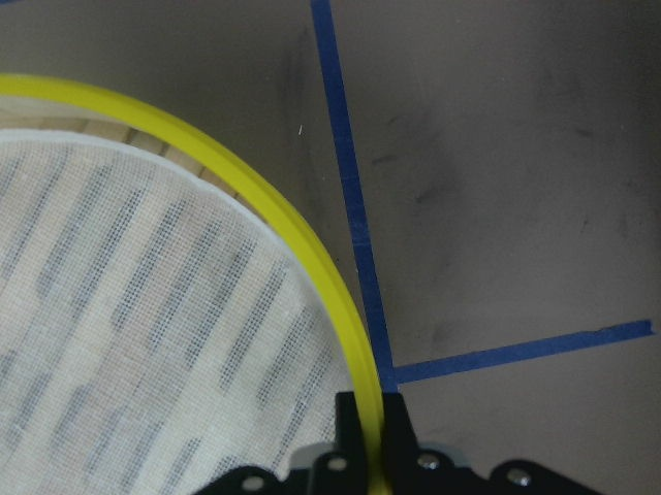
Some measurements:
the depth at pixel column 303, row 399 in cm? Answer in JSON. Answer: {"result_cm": 16.9}
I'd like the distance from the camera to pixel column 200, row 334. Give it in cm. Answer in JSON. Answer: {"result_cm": 17.3}
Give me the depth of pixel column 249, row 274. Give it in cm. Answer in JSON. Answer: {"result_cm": 16.8}
